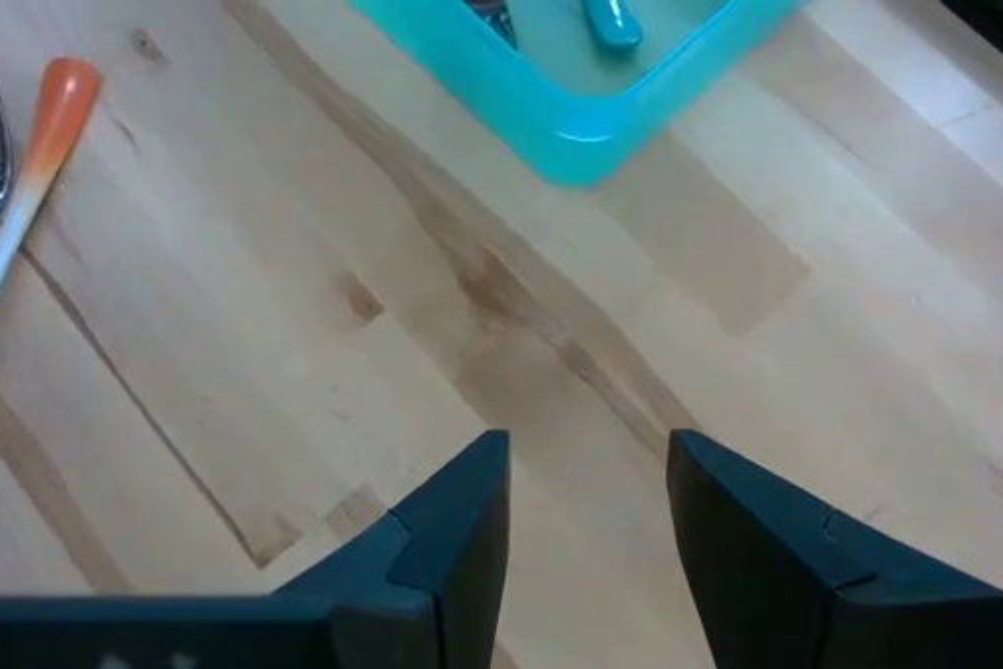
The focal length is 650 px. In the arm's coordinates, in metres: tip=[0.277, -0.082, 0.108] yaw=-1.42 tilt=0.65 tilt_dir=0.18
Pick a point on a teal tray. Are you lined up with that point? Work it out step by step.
Teal tray: pixel (574, 102)
Where the gripper would land if lowered straight down: (581, 503)
Offset right in the picture ≈ -0.003 m
Offset up in the picture ≈ 0.113 m
Picture right, in the arm's axes = (cos(yaw), sin(yaw)) = (cos(-1.42), sin(-1.42)) = (0.150, -0.989)
Picture up, in the arm's axes = (-sin(yaw), cos(yaw)) = (0.989, 0.150)
Move = offset right * picture right + offset up * picture up = -0.003 * (0.150, -0.989) + 0.113 * (0.989, 0.150) = (0.111, 0.020) m
New position = tip + move = (0.277, -0.082) + (0.111, 0.020) = (0.388, -0.062) m
Length of the move = sqrt(0.111^2 + 0.020^2) = 0.113 m
Lined up (within 0.02 m)? 0.113 >= 0.02, so no
